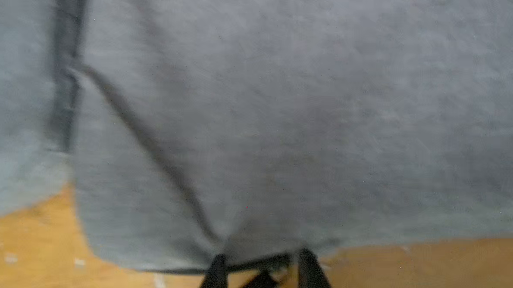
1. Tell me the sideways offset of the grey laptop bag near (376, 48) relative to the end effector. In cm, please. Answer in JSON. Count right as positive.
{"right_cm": 4.4}
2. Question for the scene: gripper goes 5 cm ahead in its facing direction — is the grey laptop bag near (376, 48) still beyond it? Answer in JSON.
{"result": false}
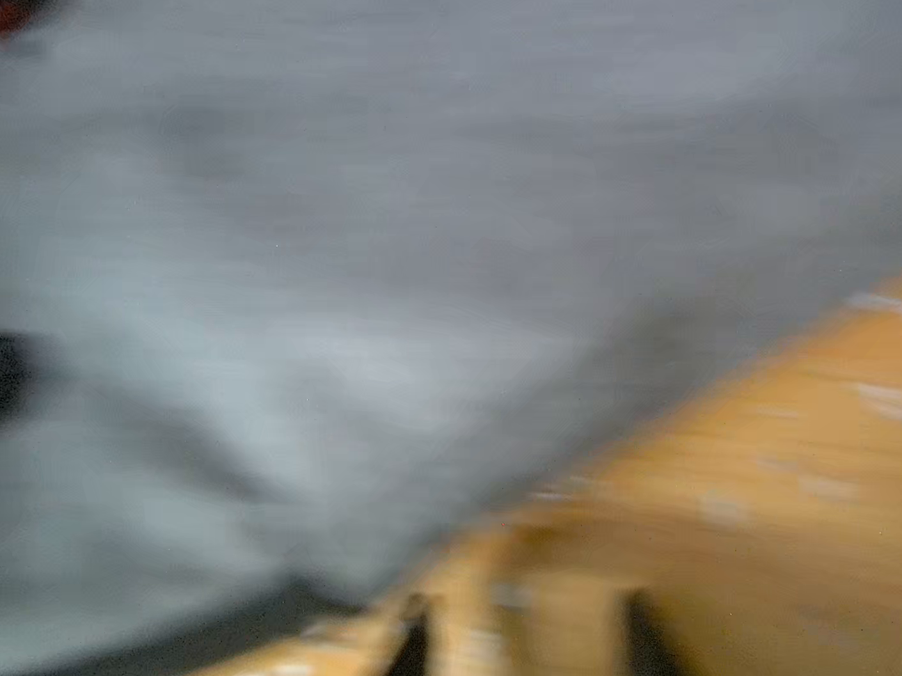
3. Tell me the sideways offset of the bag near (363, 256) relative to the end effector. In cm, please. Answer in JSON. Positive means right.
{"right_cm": -3.4}
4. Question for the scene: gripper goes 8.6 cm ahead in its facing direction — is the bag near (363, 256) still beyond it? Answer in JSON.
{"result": false}
